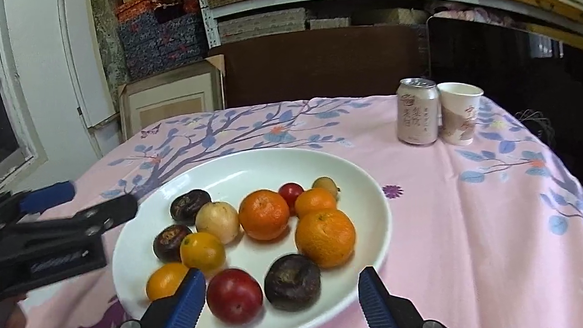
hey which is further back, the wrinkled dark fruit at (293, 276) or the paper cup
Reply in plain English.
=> The paper cup, it's more distant.
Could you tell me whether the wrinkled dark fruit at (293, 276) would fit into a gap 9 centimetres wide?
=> Yep
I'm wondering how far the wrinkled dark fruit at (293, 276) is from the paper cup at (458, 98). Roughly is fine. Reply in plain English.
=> Roughly 33 centimetres.
